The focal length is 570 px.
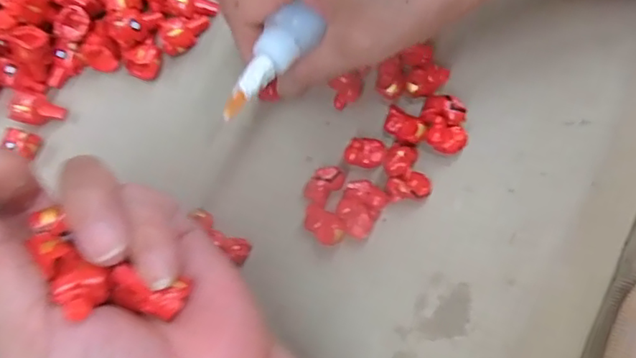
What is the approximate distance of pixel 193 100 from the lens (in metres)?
0.288

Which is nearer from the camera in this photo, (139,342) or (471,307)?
(139,342)

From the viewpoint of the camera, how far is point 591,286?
0.265 meters

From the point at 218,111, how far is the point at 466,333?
0.523 feet

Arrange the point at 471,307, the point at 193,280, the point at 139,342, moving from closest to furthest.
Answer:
the point at 139,342 < the point at 193,280 < the point at 471,307

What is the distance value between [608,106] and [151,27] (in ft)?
0.753

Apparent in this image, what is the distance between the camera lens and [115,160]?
28.4 centimetres

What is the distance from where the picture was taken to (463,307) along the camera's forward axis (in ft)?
0.856

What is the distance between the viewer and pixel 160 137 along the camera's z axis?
285 mm

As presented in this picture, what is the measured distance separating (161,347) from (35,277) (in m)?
0.045

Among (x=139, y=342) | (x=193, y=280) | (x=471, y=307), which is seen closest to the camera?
(x=139, y=342)

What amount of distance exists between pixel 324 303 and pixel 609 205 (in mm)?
143

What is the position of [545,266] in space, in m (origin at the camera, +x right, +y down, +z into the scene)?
(0.106, 0.041, 0.265)

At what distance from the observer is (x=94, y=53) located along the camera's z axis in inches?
11.07

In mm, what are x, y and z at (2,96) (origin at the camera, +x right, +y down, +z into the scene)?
(-163, -42, 294)

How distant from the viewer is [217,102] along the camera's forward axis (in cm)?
28.7

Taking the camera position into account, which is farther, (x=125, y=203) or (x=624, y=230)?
(x=624, y=230)

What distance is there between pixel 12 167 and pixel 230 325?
88 millimetres

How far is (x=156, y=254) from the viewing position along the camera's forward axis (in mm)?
188

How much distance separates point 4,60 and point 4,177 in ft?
0.433

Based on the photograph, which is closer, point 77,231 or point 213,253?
point 77,231

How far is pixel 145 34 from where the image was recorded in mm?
280

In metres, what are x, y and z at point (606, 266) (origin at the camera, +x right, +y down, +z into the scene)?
(0.136, 0.041, 0.268)
